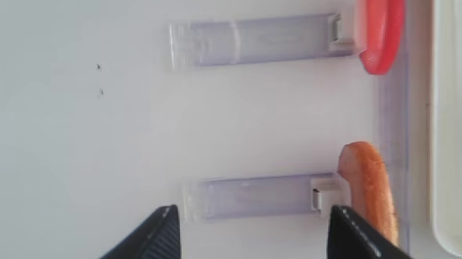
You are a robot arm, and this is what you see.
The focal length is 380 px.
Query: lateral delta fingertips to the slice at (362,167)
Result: right 69 mm
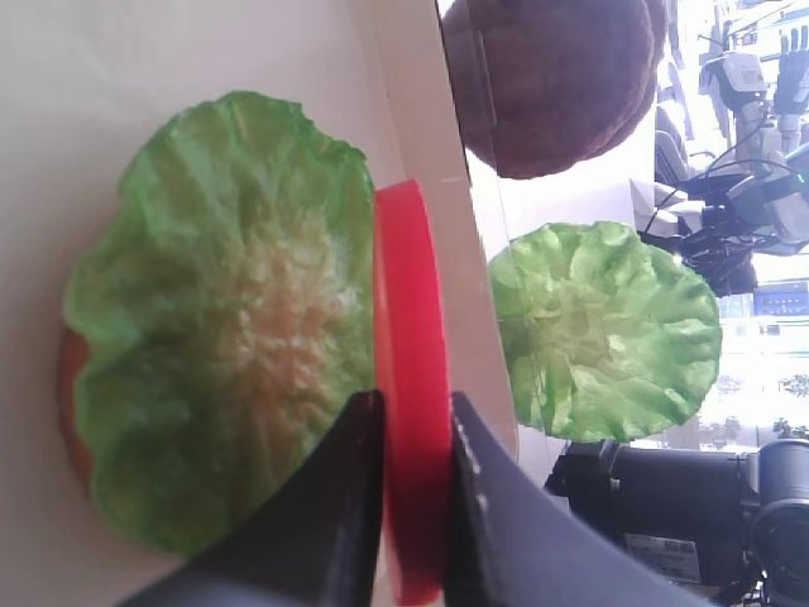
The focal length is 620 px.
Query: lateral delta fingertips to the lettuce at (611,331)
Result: right 99 mm
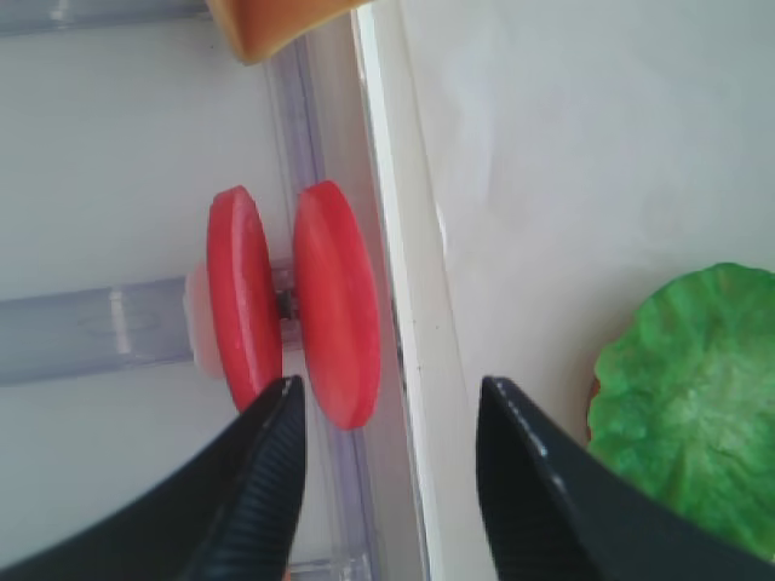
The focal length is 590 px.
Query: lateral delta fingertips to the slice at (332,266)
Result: left 17 mm
